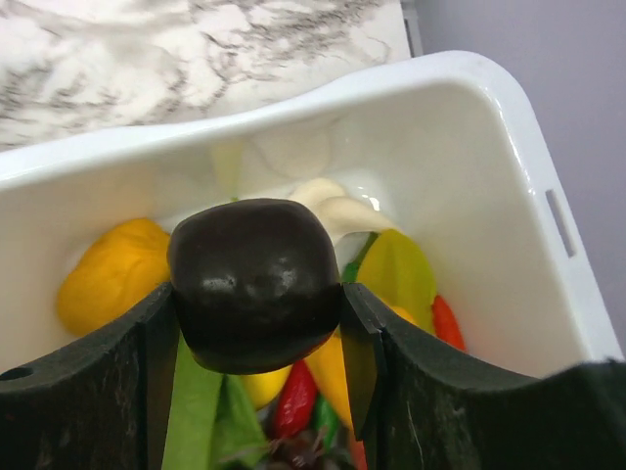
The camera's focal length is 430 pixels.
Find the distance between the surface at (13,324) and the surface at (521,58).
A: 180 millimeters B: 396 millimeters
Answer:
B
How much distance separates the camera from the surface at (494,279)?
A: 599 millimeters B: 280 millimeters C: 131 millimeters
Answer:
B
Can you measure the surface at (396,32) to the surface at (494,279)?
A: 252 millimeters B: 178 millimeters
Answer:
A
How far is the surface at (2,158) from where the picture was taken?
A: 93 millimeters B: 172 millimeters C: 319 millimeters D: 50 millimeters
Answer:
B
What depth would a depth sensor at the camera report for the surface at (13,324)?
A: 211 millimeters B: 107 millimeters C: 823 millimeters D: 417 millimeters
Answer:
A
